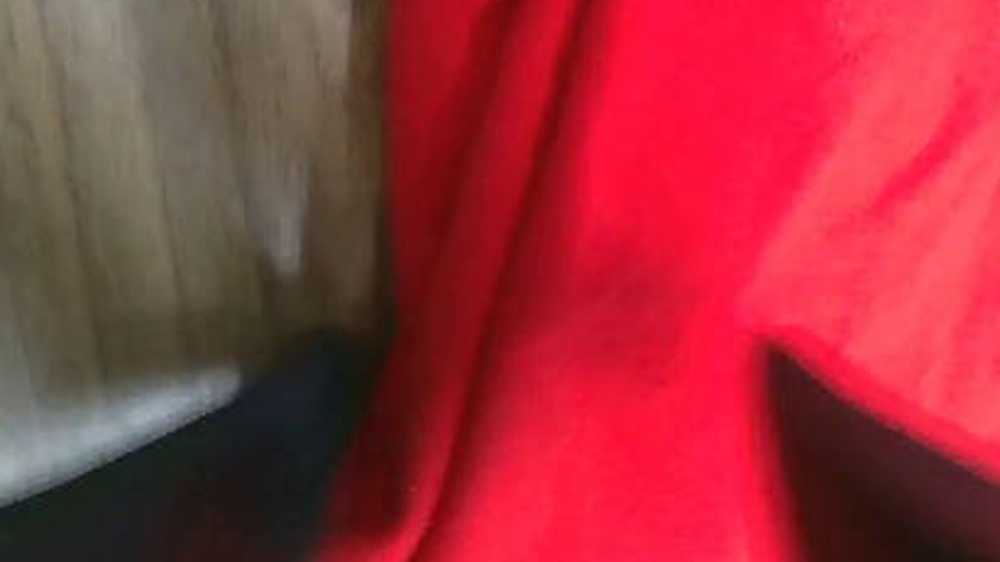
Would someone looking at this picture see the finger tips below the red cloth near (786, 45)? Yes.
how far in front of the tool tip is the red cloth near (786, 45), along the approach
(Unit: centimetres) 3.2cm.
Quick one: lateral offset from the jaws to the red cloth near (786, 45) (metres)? 0.037m right.
